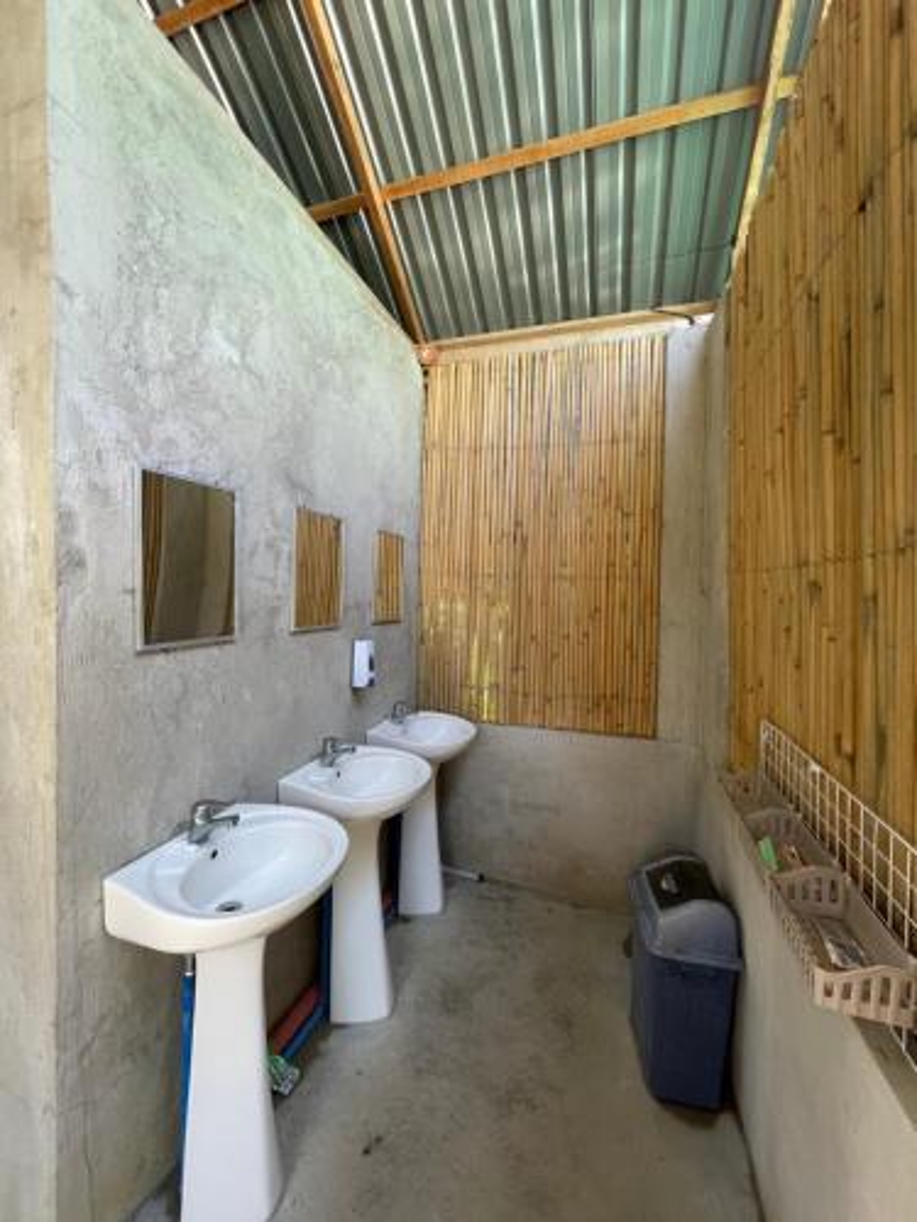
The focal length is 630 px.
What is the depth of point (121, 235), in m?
1.218
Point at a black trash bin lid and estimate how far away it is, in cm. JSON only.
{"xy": [683, 912], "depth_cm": 159.4}
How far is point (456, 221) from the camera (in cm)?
230.1
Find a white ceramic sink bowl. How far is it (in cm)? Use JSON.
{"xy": [360, 873], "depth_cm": 177.3}
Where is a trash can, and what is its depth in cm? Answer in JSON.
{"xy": [683, 981], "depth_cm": 155.3}
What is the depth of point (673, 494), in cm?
228.1
